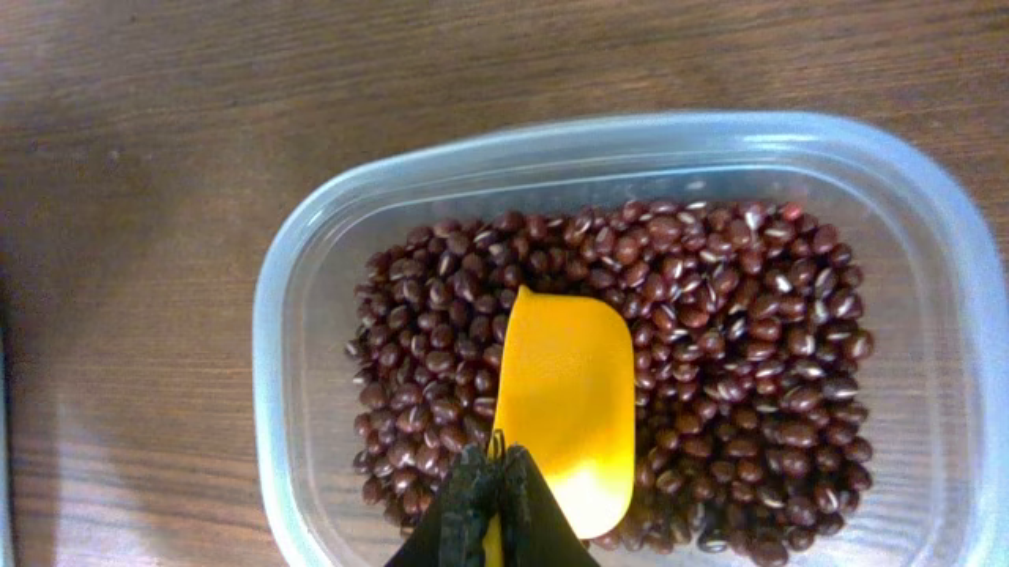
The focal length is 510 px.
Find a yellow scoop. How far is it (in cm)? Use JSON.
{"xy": [565, 391], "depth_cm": 11.8}
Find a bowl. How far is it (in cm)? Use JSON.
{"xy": [817, 159], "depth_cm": 10.3}
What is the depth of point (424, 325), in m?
0.146
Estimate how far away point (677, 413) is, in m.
0.137
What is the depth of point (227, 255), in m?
0.220
